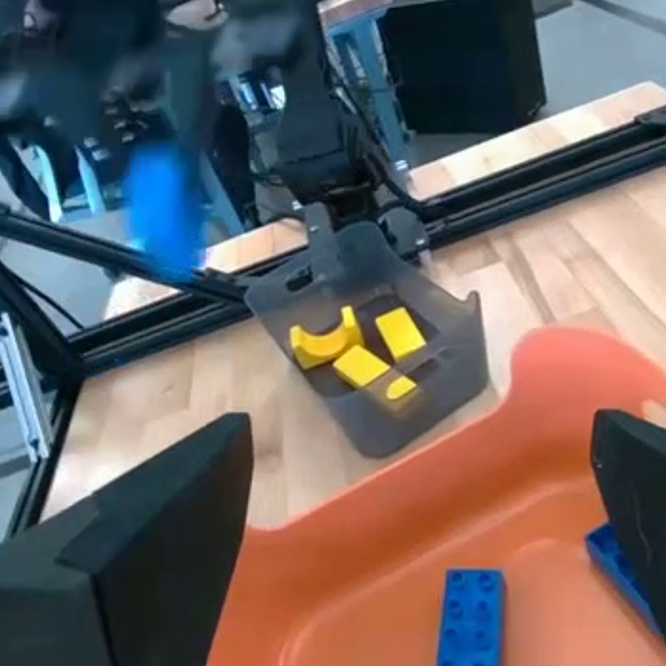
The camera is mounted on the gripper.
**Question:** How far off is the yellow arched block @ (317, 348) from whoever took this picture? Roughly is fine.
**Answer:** about 550 millimetres

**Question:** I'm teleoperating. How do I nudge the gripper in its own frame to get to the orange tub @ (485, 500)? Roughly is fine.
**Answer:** right 61 millimetres; down 186 millimetres; forward 235 millimetres

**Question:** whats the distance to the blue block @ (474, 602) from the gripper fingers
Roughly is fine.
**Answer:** about 280 millimetres

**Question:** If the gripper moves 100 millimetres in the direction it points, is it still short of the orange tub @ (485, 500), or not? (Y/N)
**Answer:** Y

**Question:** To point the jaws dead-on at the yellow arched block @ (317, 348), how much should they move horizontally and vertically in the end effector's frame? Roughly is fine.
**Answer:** left 61 millimetres; down 153 millimetres

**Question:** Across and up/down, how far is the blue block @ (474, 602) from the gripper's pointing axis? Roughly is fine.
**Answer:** right 47 millimetres; down 213 millimetres

